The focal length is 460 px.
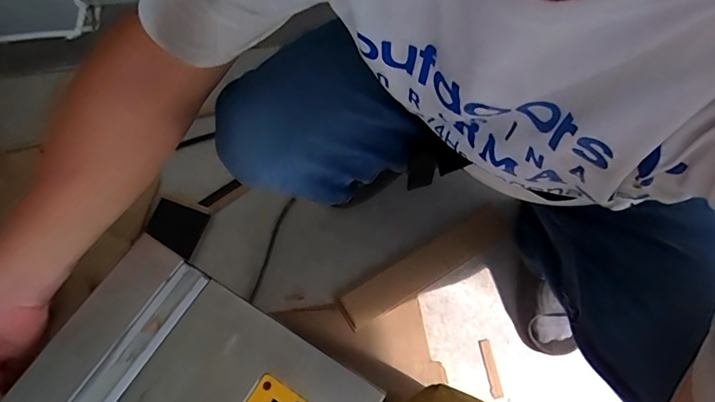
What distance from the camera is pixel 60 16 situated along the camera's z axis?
3.347 feet

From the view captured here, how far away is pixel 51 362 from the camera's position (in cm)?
43.0

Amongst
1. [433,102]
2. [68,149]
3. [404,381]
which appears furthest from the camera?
[404,381]

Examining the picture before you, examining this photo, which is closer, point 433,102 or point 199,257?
point 433,102

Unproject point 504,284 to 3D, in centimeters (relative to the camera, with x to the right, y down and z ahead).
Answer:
(24.5, 14.0, 76.5)

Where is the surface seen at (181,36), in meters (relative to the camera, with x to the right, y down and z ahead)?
(-0.134, -0.125, 0.348)

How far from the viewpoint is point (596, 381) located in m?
0.71

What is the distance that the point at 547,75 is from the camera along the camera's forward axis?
0.795 ft

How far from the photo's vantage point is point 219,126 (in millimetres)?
469

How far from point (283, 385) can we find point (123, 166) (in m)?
0.25

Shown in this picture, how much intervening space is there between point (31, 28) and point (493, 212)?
1.03 meters

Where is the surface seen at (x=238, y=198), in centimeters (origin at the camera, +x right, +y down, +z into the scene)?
(-21.1, -0.4, 81.1)

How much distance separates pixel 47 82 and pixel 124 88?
680 mm

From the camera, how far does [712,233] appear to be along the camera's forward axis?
0.36m

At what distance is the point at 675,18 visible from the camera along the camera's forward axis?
0.19m

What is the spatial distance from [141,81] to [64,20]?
0.84m

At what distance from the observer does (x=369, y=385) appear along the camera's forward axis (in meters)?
0.43

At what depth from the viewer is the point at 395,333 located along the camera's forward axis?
73.2 centimetres

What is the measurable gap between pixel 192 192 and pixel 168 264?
352 mm

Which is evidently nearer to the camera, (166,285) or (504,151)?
(504,151)

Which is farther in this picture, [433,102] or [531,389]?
[531,389]

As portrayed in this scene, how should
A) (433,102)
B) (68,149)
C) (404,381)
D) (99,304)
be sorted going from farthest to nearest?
(404,381), (99,304), (68,149), (433,102)

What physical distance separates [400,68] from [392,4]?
6.6 cm
